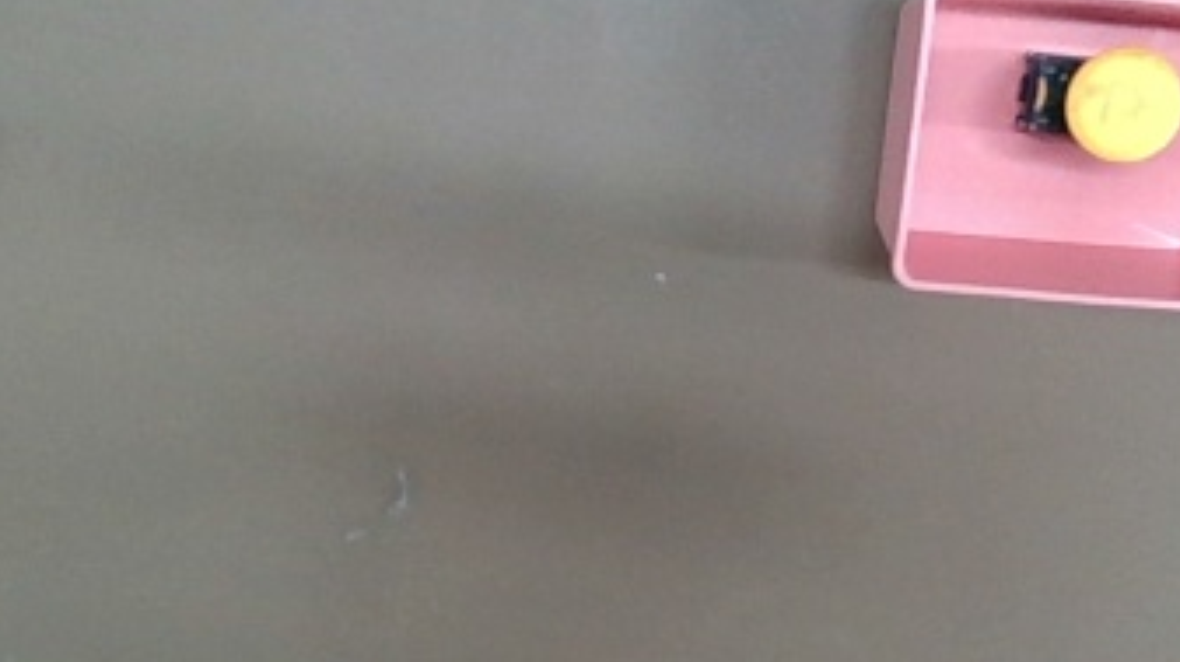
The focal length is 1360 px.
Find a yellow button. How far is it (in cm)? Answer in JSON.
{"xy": [1122, 103], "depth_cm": 45.3}
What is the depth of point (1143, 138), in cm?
45.6
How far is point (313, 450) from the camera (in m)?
0.557
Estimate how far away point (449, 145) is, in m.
0.533
